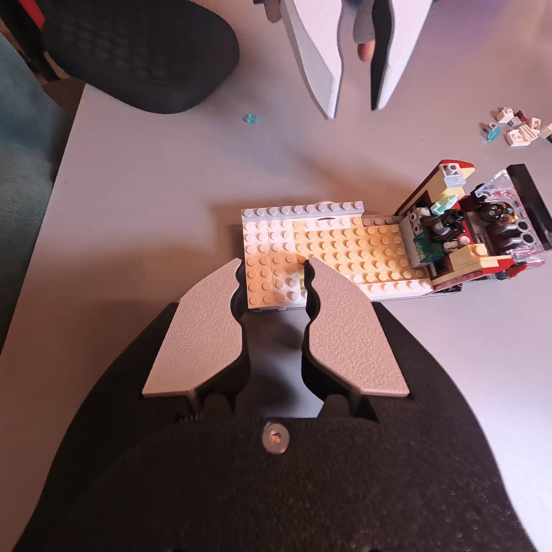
Q: The black chair @ (140, 53) is it farther from camera than the point at (459, 66)?
A: no
Q: Work out how far the point at (377, 313) is from the camera's viewpoint. I need it in m.
A: 0.089
Q: i need the depth for the point at (19, 119)
I need it in m.
A: 0.171
Q: Farther one, the point at (326, 281) or the point at (487, 505)?
A: point at (326, 281)
